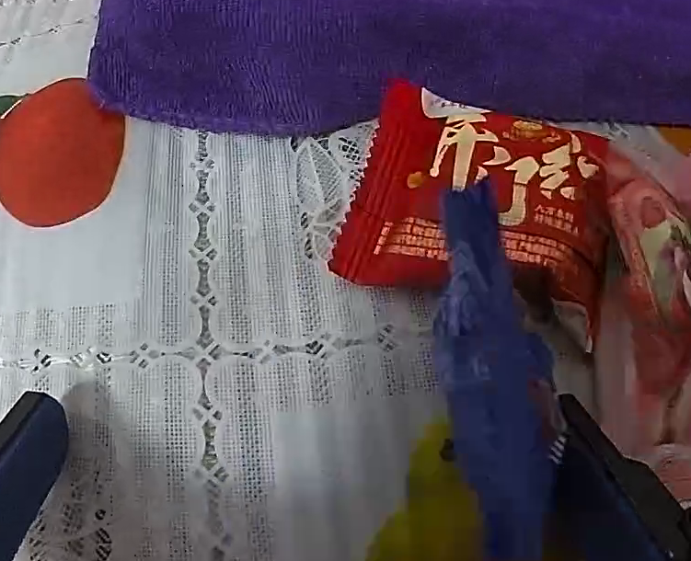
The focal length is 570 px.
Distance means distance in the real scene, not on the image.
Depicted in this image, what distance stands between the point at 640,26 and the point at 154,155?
0.14 metres

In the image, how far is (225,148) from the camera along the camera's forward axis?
0.14 metres

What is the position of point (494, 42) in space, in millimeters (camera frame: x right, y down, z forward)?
(38, -58, 127)

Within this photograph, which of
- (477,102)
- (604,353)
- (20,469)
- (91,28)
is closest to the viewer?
(20,469)

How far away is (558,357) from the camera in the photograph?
12.3 centimetres

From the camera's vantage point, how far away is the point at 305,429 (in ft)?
0.37

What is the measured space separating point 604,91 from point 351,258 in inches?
3.42

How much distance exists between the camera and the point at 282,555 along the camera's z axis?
10.0 centimetres

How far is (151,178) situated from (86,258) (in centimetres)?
2.7

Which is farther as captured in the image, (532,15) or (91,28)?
(91,28)

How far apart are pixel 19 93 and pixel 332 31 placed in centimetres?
10.4

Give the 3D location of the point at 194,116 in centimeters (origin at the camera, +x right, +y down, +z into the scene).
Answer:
(-4.0, -4.3, 14.2)

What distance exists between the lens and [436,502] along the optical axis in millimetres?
107

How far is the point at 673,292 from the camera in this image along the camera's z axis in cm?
9.9

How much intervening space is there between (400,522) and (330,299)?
0.168ft

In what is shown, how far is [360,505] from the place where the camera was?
106mm

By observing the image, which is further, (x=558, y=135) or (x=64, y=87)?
(x=64, y=87)

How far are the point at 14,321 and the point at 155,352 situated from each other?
0.04 m

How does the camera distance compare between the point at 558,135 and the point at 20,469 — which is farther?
the point at 558,135

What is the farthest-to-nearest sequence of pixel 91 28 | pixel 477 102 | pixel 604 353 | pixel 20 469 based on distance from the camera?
1. pixel 91 28
2. pixel 477 102
3. pixel 604 353
4. pixel 20 469

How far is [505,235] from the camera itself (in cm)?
11.7

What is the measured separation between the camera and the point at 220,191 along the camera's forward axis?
13.7 cm

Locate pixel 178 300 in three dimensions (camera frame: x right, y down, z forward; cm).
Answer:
(-3.7, 0.5, 12.3)
